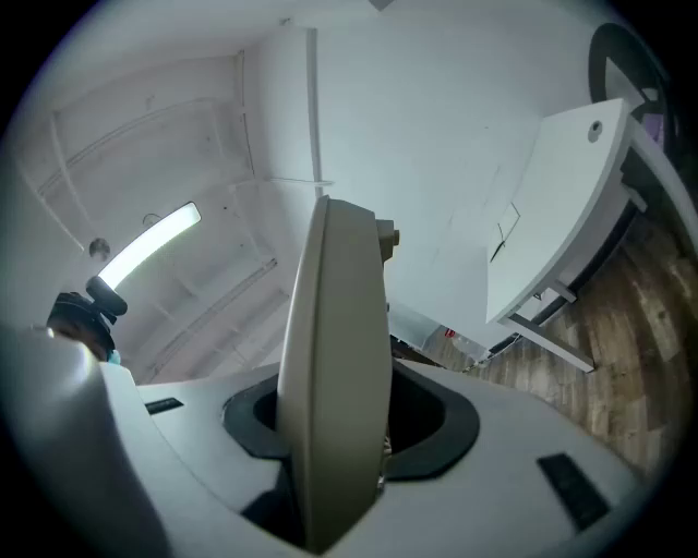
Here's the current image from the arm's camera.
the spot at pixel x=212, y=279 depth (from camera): 2.12 metres
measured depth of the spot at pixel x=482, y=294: 1.09 metres
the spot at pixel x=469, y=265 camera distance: 1.03 metres
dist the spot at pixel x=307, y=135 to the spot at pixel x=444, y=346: 3.66 metres
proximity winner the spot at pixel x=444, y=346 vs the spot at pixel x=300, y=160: the spot at pixel x=300, y=160
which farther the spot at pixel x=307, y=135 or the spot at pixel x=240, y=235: the spot at pixel x=240, y=235
